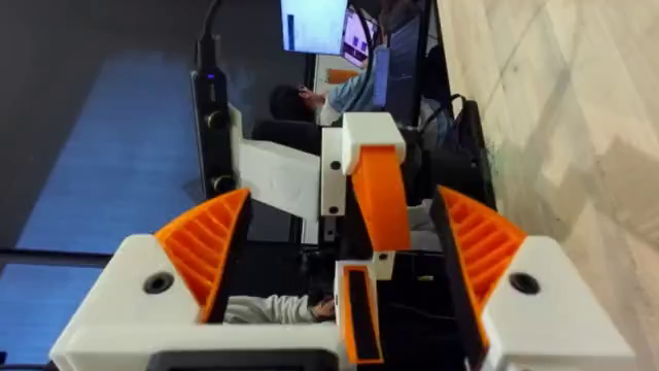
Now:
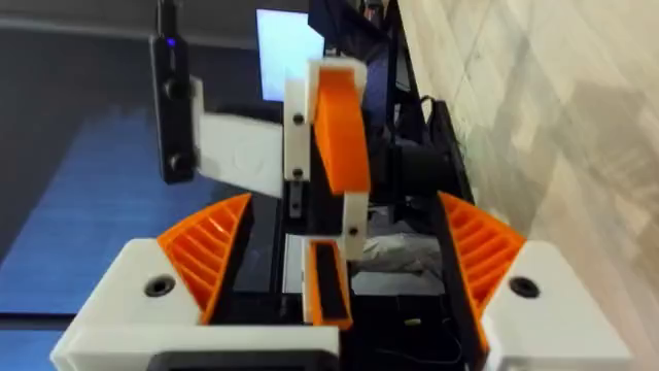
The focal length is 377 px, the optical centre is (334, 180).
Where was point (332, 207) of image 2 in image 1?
[365, 237]
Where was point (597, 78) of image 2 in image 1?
[636, 142]
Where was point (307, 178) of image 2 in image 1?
[342, 214]
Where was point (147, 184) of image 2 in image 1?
[169, 134]
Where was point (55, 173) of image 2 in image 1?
[80, 120]
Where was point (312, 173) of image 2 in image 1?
[347, 209]
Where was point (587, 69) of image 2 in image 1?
[627, 129]
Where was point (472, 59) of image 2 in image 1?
[508, 68]
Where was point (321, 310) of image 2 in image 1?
[355, 345]
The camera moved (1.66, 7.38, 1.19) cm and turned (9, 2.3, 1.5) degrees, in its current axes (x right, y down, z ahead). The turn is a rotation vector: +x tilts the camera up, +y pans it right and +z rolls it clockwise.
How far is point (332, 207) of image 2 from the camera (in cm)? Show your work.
Match in image 1: (365, 237)
Lens distortion: small
With the camera's turn undone = (365, 237) rotated by (-9, -2.3, -1.5) degrees = (353, 299)
Shift in y = 299 - 207 = 92 px
Pixels from centre = 299 - 180 = 119 px
Depth = (focal length * move down - pixels from centre * move ahead) / shift = (377 * 7.38 - 119 * 1.19) / 92 = (2782.26 - 141.61) / 92 = 2640.65 / 92 = 28.7 cm
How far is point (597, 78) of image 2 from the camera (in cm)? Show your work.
Match in image 1: (636, 142)
Lens distortion: small
With the camera's turn undone = (636, 142) rotated by (-9, -2.3, -1.5) degrees = (610, 194)
Shift in y = 194 - 78 = 116 px
Pixels from centre = 194 - 180 = 14 px
Depth = (focal length * move down - pixels from centre * move ahead) / shift = (377 * 7.38 - 14 * 1.19) / 116 = (2782.26 - 16.66) / 116 = 2765.6 / 116 = 23.8 cm
